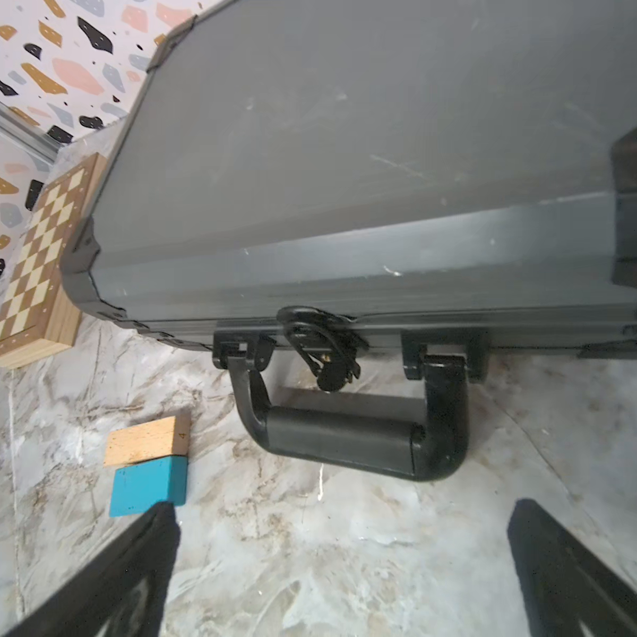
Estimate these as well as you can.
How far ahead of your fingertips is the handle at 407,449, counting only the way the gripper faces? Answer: about 63 millimetres
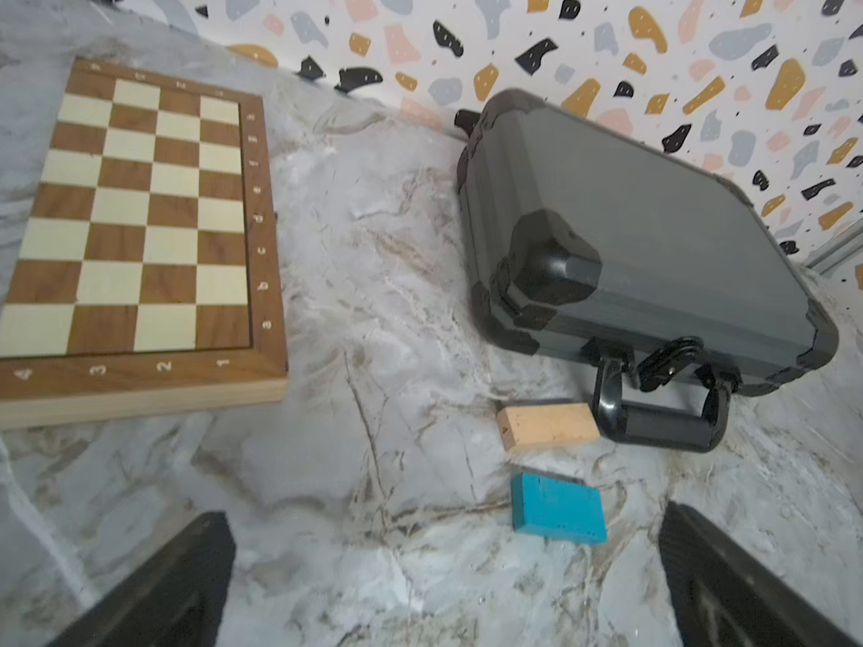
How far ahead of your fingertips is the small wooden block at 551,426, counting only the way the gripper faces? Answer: about 168 millimetres
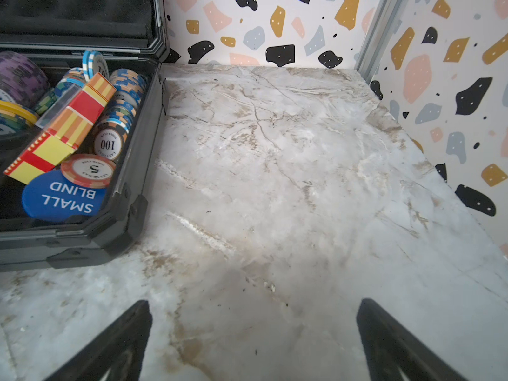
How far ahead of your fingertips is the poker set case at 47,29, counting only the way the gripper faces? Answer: about 215 millimetres
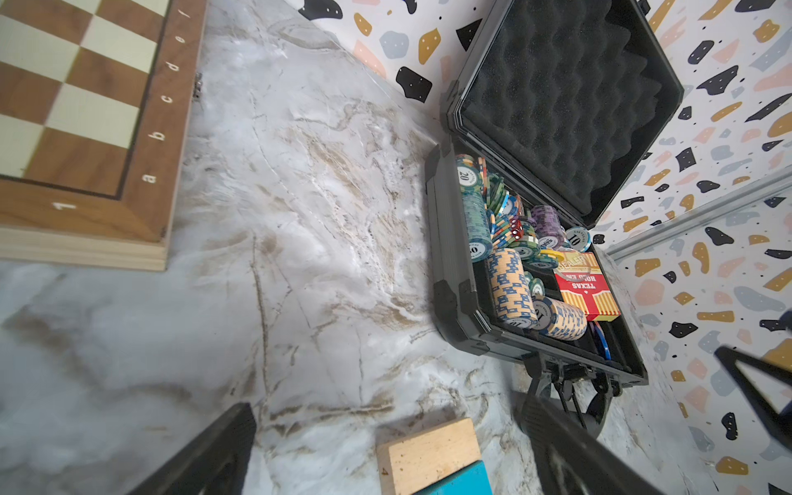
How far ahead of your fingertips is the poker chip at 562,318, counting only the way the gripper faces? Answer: about 163 millimetres
